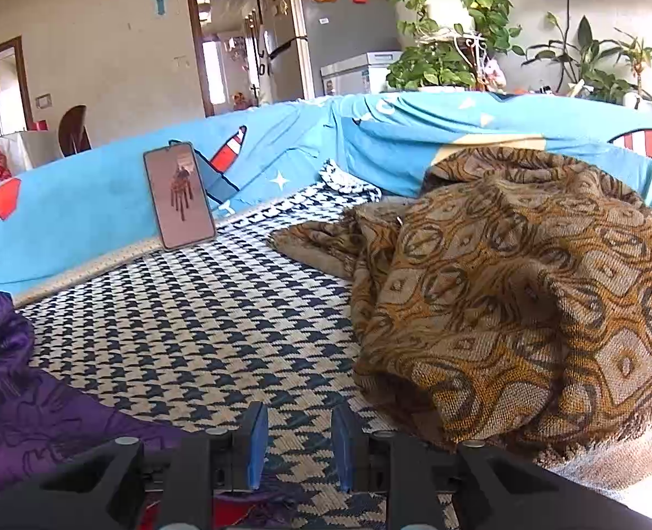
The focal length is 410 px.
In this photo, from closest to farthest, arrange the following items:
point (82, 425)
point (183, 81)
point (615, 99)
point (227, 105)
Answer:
point (82, 425) → point (615, 99) → point (183, 81) → point (227, 105)

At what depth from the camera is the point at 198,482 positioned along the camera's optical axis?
0.217 feet

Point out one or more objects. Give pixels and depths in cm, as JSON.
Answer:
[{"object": "blue printed cushion", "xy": [75, 222], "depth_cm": 49.4}, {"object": "mat", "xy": [207, 321], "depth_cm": 33.6}, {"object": "phone", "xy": [180, 200], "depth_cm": 54.0}, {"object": "brown patterned garment", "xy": [515, 293], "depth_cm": 18.9}]

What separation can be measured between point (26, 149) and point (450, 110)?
5.921 ft

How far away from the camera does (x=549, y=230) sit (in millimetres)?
212

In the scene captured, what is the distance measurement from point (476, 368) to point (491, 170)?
270 mm

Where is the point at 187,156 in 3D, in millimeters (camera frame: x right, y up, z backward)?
(-197, 162, -561)

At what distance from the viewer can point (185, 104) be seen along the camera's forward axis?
3630mm

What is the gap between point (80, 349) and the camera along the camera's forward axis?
0.319 meters

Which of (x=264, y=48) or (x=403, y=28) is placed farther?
(x=264, y=48)

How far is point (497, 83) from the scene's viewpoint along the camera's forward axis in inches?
49.93

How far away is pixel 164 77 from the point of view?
3.455m

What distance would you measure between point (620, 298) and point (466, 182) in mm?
241

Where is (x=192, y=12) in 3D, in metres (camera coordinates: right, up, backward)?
(-1.238, 2.551, -3.355)

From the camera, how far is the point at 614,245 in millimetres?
180

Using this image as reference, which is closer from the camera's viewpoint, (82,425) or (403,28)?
(82,425)

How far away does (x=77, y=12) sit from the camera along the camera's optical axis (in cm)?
289.3

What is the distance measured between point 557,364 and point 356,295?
0.180 metres
